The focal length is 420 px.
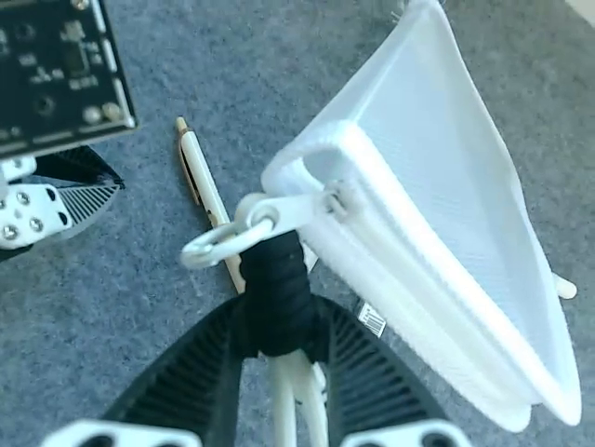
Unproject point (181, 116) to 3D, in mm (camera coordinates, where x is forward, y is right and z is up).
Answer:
(266, -80, 68)

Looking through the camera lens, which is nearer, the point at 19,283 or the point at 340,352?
the point at 340,352

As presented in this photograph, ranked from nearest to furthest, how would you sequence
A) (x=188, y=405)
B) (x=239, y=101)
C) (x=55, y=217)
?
(x=188, y=405), (x=55, y=217), (x=239, y=101)

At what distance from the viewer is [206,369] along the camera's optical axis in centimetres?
9.3

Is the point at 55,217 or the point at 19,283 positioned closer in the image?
the point at 55,217

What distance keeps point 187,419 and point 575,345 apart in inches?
10.39

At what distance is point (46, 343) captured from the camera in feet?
0.678

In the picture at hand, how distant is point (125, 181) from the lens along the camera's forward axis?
9.57 inches

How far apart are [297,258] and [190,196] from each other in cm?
15.3

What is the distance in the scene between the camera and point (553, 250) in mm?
282

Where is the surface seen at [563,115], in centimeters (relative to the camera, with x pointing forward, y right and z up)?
(33.0, 20.0, 8.6)

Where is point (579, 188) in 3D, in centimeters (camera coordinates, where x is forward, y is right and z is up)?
(30.6, 19.7, 2.6)

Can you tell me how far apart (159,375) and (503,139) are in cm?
29.5

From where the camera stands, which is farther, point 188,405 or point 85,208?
point 85,208

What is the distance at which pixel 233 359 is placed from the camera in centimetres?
10.1

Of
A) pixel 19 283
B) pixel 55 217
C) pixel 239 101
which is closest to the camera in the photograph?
pixel 55 217

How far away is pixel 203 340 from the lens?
0.102 m

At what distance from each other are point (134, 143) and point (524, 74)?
0.985ft

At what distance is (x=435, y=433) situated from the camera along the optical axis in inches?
2.95

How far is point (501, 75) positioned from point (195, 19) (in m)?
0.237

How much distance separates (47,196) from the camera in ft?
0.558

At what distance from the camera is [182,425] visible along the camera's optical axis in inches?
3.08

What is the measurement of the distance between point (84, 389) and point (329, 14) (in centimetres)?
29.7
